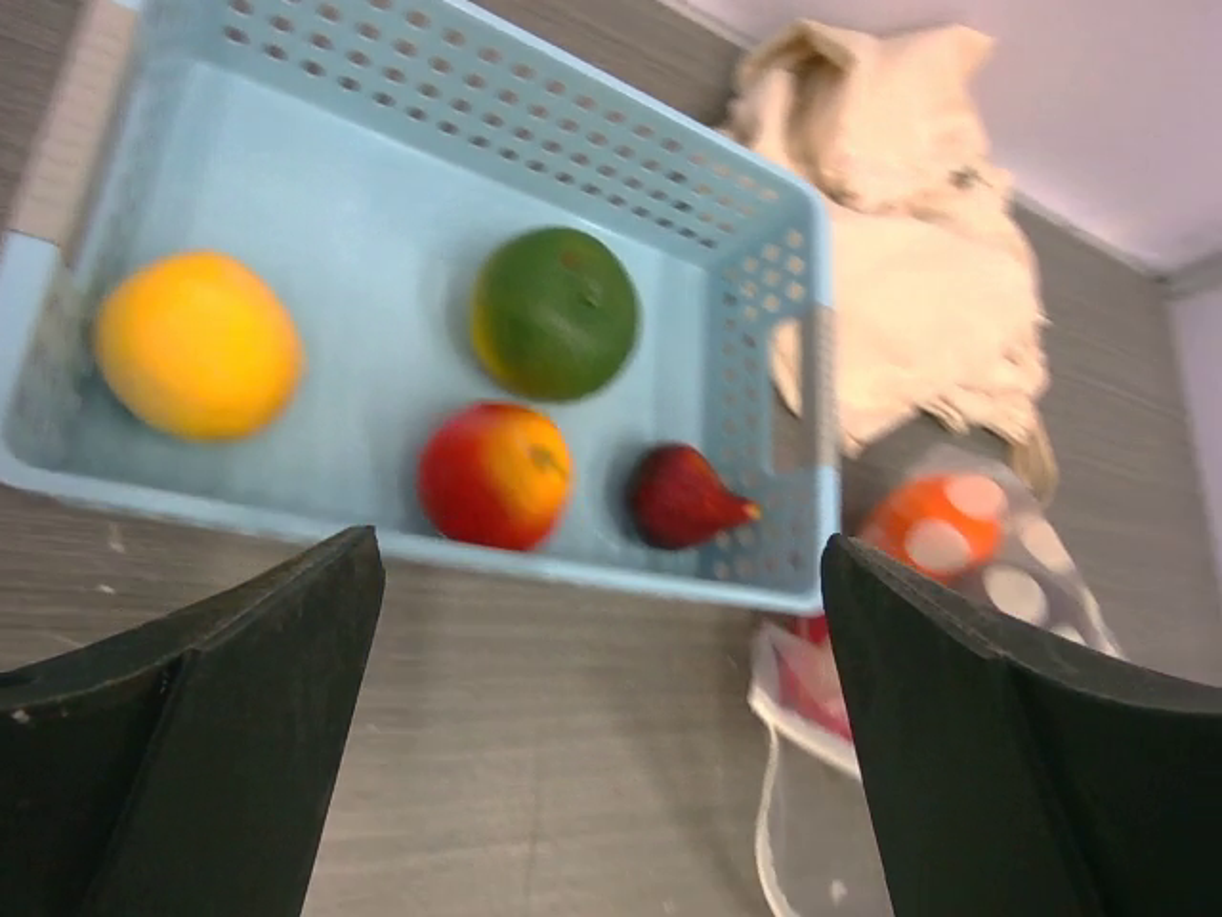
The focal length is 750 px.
Determine the physical width of the red fruit located at (680, 505). Round it.
Answer: About 0.05m.
camera to the red fruit located at (680, 505) distance pls
Round it.
Answer: About 0.33m.
